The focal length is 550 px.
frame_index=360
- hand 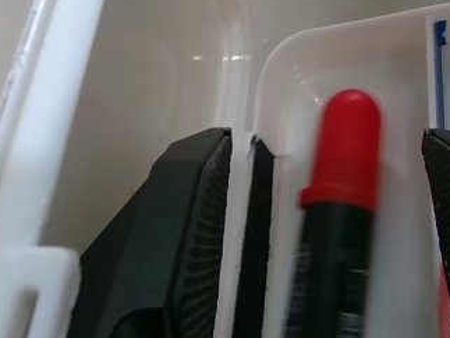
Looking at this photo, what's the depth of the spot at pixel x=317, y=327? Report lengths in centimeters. Close to 13.8 cm.
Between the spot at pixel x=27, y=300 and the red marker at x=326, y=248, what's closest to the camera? The nearer one is the spot at pixel x=27, y=300.
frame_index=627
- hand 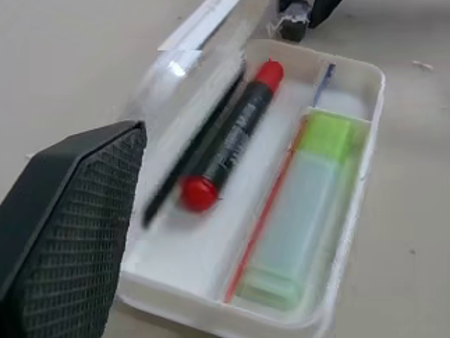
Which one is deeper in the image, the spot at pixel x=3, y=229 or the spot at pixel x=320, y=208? The spot at pixel x=320, y=208 is the more distant one.
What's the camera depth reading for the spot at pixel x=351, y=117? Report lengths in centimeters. 28.8 cm or so.
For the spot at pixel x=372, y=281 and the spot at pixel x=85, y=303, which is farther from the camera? The spot at pixel x=372, y=281 is further.
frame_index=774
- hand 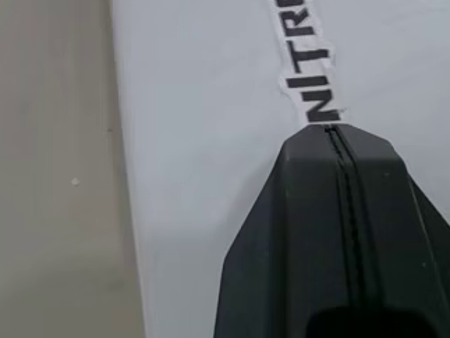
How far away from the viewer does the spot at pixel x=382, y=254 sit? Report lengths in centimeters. It's about 6.3 cm away.
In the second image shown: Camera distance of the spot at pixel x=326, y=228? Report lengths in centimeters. Around 24.2 cm.
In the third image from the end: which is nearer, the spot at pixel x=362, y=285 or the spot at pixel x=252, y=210 That would be the spot at pixel x=362, y=285.
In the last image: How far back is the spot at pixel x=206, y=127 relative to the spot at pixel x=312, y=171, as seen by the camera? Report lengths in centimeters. I'd say 4.5 cm.
